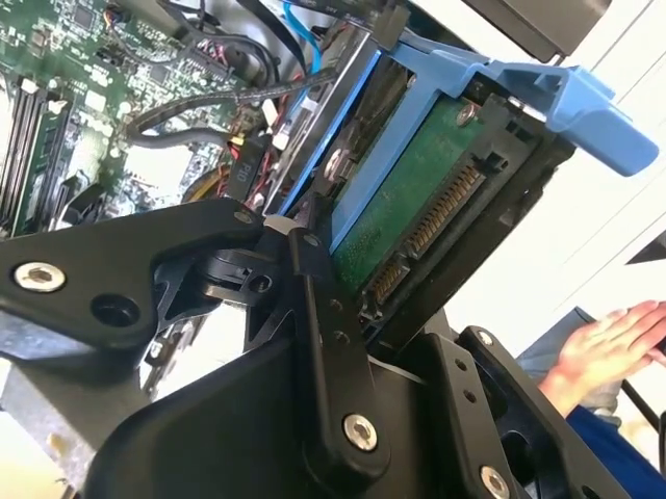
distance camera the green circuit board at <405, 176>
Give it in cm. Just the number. 11.0
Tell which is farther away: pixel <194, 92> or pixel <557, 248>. pixel <557, 248>
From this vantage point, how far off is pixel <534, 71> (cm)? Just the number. 8.4
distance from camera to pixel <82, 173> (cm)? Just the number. 35.3
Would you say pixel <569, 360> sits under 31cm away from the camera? No
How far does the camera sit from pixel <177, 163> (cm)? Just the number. 34.6
